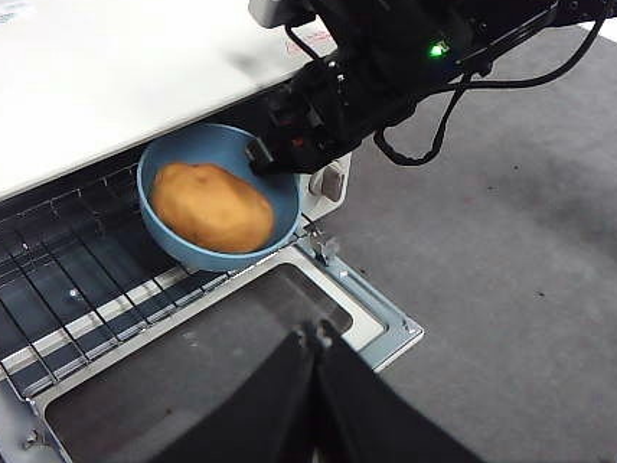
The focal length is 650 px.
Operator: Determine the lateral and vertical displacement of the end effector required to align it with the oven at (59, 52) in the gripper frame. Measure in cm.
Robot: left by 18.3 centimetres, up by 1.2 centimetres
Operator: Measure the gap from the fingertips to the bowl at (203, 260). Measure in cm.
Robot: 34.4 centimetres
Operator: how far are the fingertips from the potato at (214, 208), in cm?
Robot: 35.5 centimetres
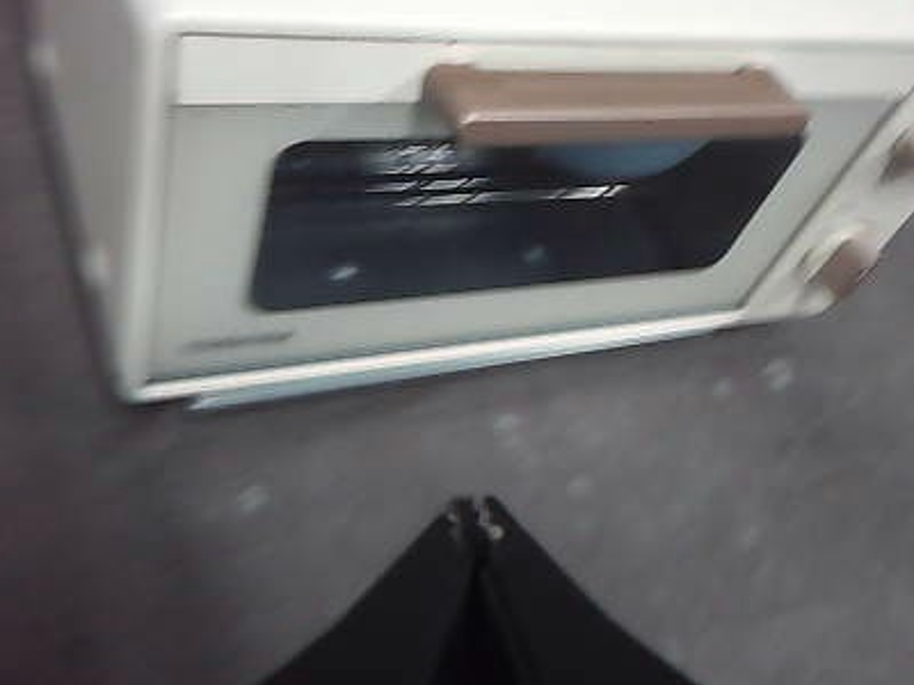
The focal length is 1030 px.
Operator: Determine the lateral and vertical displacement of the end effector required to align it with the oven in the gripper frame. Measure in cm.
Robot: right by 1.6 centimetres, up by 3.0 centimetres
